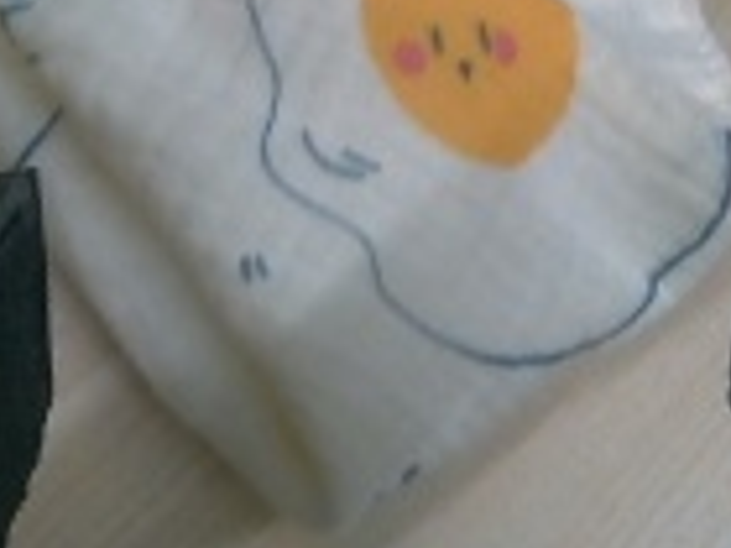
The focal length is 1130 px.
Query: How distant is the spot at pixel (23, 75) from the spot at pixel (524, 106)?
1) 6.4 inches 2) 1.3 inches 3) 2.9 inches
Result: 3
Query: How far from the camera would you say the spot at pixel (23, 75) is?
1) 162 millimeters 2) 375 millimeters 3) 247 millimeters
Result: 1
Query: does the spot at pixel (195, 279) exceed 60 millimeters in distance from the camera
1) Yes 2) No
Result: 1
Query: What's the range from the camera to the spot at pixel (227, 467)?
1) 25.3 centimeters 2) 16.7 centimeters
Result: 2
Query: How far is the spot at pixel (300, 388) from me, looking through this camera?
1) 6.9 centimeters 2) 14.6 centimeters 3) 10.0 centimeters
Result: 2
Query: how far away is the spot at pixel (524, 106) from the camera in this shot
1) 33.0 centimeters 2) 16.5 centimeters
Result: 2
